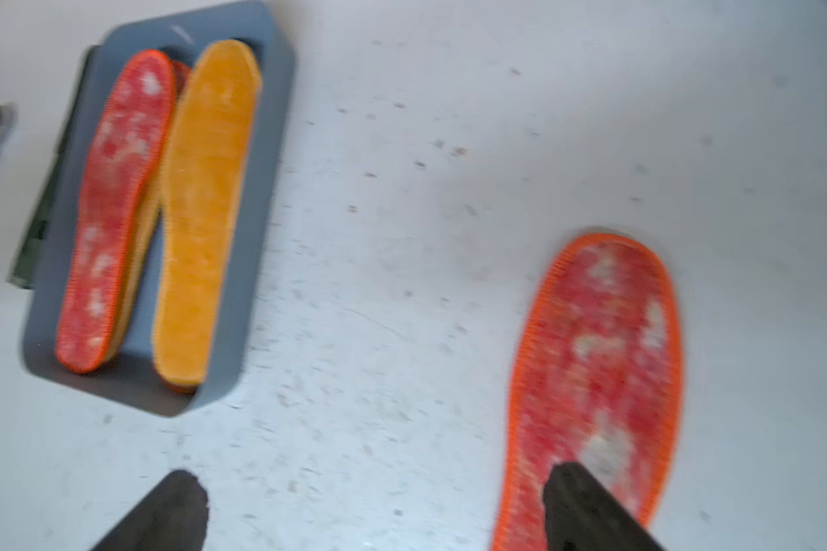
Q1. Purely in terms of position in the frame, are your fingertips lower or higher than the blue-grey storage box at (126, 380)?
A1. Lower.

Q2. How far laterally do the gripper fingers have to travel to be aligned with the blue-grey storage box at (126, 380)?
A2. 7.3 inches to the left.

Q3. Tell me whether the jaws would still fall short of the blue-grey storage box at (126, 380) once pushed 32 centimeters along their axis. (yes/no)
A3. No.

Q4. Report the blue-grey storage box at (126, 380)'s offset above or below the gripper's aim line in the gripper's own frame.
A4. 5.8 inches down.

